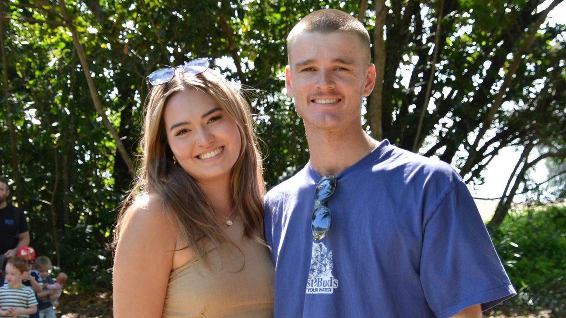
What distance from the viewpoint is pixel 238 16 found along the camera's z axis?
267 inches

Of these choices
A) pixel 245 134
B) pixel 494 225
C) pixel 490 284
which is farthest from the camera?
pixel 494 225

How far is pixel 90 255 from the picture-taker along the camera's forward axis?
28.0 feet

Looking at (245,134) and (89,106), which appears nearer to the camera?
(245,134)

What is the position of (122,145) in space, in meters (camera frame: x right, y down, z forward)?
(-1.90, -0.15, 6.94)

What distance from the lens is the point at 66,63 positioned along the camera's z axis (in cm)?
766

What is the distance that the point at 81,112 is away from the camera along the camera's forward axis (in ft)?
26.1

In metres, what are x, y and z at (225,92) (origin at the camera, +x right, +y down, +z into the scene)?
(-0.28, -0.32, 2.83)

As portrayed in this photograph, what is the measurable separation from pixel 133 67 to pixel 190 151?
4478 millimetres

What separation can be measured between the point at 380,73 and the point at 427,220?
167 inches

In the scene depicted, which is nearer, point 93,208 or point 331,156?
point 331,156

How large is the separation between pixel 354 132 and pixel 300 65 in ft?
1.13

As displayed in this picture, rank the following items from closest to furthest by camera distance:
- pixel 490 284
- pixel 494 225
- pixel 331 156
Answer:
pixel 490 284, pixel 331 156, pixel 494 225

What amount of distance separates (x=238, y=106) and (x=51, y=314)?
4.83 m

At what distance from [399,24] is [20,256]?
513 cm

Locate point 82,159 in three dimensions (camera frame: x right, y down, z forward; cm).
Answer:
(-297, 0, 870)

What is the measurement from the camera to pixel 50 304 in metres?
6.64

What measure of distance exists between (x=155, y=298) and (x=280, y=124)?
15.8 feet

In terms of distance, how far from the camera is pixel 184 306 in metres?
2.49

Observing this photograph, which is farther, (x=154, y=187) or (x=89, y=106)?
(x=89, y=106)

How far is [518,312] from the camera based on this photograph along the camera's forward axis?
7.19 meters

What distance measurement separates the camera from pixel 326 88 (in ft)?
7.52

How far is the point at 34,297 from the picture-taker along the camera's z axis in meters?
6.11
